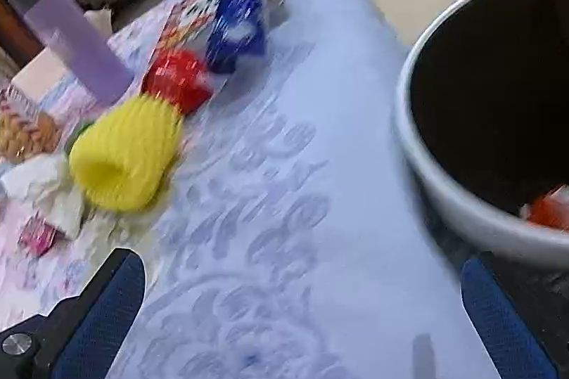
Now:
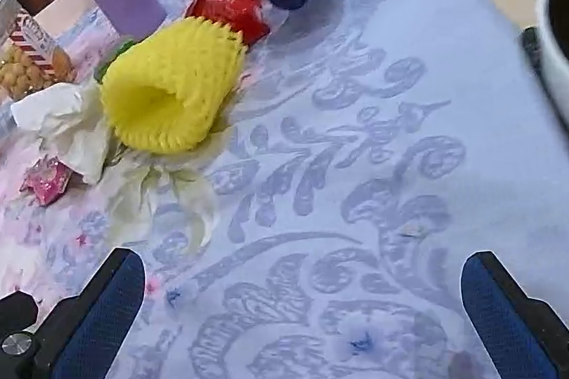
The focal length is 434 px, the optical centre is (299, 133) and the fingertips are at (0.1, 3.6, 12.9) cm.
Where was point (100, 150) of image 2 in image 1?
[77, 209]
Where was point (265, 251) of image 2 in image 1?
[192, 288]
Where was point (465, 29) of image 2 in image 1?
[356, 90]
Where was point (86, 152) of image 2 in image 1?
[66, 212]
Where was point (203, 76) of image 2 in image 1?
[144, 150]
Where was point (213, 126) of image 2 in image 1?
[159, 188]
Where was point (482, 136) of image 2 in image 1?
[348, 192]
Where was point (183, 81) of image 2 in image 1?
[127, 157]
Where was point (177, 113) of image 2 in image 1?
[127, 182]
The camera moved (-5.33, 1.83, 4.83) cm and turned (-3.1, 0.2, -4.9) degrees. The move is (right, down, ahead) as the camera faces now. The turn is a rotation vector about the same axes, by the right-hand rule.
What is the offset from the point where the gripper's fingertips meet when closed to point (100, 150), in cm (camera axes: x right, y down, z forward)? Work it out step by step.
Same point in image 1: (77, 209)
Lens distortion: too large to triangulate
Estimated depth: about 27.7 cm
Right of the camera: about -13.8 cm
Down from the camera: about 1.2 cm
From the fingertips = (right, down, depth) - fingertips = (-13.8, 1.2, 27.7) - (0.1, 3.6, 12.9) = (-13.9, -2.4, 14.8) cm
Between the fingers? no
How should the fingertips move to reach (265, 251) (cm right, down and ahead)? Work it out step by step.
Same point in image 1: (192, 288)
Lens distortion: too large to triangulate
Estimated depth: about 18.5 cm
Right of the camera: about -1.5 cm
Down from the camera: about 5.2 cm
From the fingertips = (right, down, depth) - fingertips = (-1.5, 5.2, 18.5) - (0.1, 3.6, 12.9) = (-1.6, 1.6, 5.6) cm
Between the fingers? no
